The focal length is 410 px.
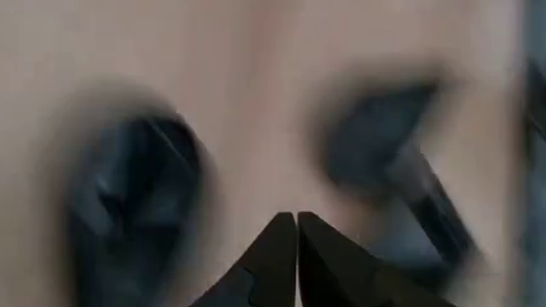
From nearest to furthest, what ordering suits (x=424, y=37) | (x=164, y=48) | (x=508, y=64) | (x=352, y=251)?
(x=352, y=251) → (x=164, y=48) → (x=424, y=37) → (x=508, y=64)

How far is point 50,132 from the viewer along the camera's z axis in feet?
0.414

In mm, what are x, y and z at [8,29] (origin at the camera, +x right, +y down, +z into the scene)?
(-82, -38, 125)

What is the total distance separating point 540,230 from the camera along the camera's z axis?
0.911ft

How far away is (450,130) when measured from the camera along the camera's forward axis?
0.244 meters

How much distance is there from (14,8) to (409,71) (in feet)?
0.620

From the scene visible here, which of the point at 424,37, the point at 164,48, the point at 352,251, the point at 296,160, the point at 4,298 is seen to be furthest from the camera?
the point at 424,37

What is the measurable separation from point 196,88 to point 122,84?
0.028 metres

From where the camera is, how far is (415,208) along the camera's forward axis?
0.202m

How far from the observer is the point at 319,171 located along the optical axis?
18.3cm

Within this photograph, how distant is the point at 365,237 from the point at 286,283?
0.129 meters

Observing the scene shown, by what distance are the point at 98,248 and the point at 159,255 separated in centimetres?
2.0

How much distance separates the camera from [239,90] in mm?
168

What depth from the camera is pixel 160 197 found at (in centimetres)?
13.3

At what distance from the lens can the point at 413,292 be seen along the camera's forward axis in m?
0.064

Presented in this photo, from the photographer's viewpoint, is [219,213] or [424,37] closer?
[219,213]

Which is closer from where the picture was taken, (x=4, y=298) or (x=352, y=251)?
(x=352, y=251)

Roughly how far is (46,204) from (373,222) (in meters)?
0.136

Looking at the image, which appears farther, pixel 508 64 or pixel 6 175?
pixel 508 64

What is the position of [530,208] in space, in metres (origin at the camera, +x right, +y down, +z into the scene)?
(0.172, 0.037, 0.277)

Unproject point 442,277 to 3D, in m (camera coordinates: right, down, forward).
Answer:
(0.083, 0.061, 0.202)

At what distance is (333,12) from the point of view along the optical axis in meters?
0.206

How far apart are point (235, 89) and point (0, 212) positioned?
0.302 feet
